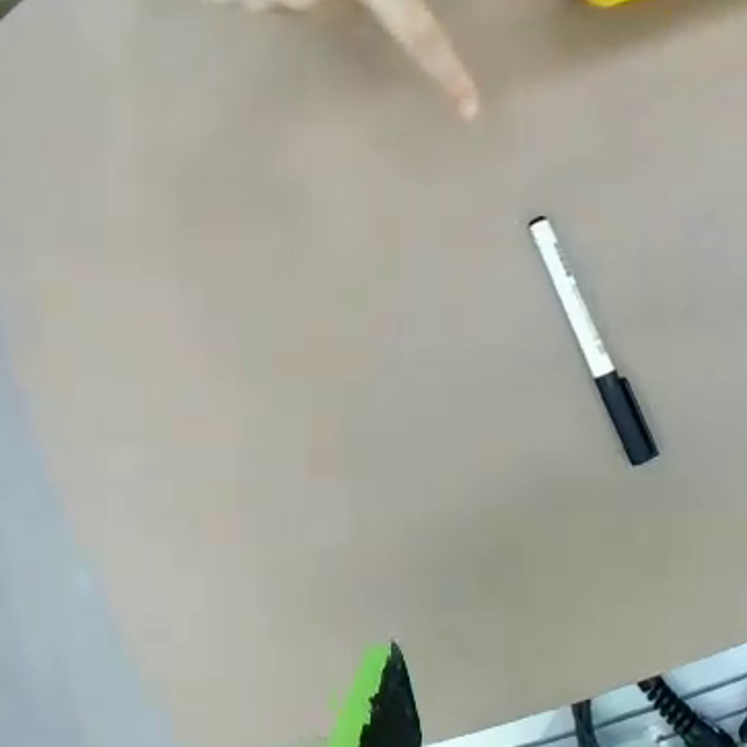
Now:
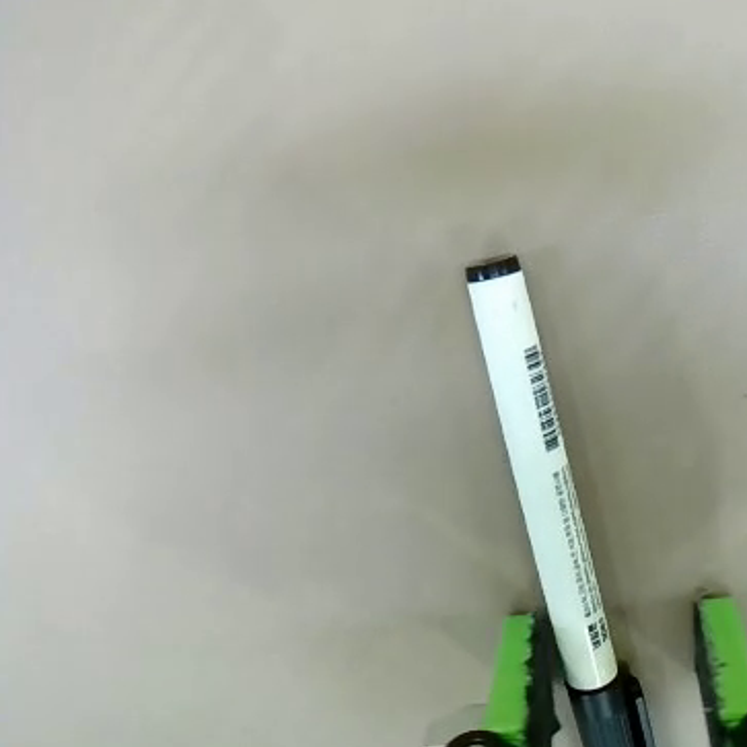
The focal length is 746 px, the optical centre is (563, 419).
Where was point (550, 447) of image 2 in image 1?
[568, 277]
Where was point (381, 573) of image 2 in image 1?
[513, 351]
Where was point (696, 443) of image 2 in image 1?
[621, 268]
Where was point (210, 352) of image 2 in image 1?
[436, 276]
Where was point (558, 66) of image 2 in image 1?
[544, 152]
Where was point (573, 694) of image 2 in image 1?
[599, 382]
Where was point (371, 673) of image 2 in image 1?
[514, 405]
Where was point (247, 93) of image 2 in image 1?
[438, 180]
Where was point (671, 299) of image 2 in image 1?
[598, 218]
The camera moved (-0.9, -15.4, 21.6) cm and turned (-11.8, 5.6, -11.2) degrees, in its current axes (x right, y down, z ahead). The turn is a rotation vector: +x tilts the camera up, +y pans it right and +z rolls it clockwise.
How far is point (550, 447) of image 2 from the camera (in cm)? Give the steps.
Same point in image 1: (568, 277)
Lens distortion: small
With the camera's turn undone = (568, 277) rotated by (11.8, -5.6, 11.2) degrees = (538, 106)
Parallax in y = 106 - 447 = -341 px
Pixels from centre = 106 - 419 = -313 px
Depth = (focal length * move down - pixels from centre * move ahead) / parallax = (746 * (-15.4) - (-313) * 21.6) / (-341) = (-11488.4 - (-6760.8)) / (-341) = -4727.6 / (-341) = 13.9 cm
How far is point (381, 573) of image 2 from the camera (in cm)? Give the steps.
Same point in image 1: (513, 351)
Lens distortion: small
With the camera's turn undone = (513, 351) rotated by (11.8, -5.6, 11.2) degrees = (466, 174)
Parallax in y = 174 - 573 = -399 px
Pixels from centre = 174 - 419 = -245 px
Depth = (focal length * move down - pixels from centre * move ahead) / parallax = (746 * (-15.4) - (-245) * 21.6) / (-399) = (-11488.4 - (-5292)) / (-399) = -6196.4 / (-399) = 15.5 cm
